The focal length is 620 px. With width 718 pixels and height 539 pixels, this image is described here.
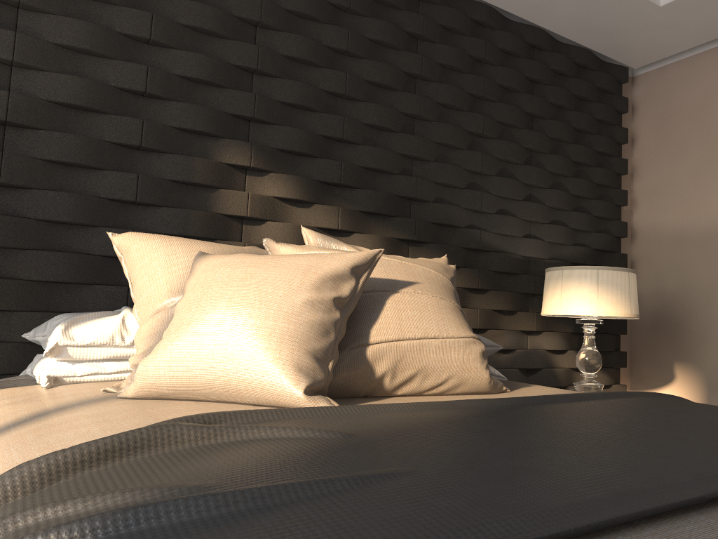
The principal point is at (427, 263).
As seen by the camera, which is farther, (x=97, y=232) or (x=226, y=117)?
(x=226, y=117)

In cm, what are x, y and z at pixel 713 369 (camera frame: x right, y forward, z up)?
(161, 346, -59)

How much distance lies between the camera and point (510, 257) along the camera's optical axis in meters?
3.22

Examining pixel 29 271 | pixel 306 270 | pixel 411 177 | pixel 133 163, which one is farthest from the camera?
pixel 411 177

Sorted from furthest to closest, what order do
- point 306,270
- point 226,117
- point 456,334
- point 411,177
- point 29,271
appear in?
1. point 411,177
2. point 226,117
3. point 29,271
4. point 456,334
5. point 306,270

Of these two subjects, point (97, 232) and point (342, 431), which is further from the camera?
point (97, 232)

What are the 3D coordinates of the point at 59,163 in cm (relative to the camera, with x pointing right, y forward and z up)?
(-124, 207, 33)

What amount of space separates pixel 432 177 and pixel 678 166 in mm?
1702

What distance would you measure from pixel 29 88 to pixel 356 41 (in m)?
1.30

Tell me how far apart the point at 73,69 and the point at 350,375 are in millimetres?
1526

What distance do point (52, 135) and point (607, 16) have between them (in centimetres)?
272

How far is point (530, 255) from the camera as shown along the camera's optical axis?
10.9 ft

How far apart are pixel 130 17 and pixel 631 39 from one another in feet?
8.74

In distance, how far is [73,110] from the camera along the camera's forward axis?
2.11 m

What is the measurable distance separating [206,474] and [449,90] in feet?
8.50

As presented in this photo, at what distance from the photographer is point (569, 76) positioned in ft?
11.9

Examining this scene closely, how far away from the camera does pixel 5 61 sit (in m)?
1.99

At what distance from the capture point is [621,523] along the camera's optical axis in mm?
686

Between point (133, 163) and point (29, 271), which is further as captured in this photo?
point (133, 163)

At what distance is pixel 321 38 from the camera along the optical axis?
267 centimetres

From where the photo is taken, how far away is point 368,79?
9.15ft

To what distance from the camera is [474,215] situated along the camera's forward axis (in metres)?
3.15

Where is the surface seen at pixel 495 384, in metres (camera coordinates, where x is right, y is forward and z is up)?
(0.19, 1.71, -0.33)
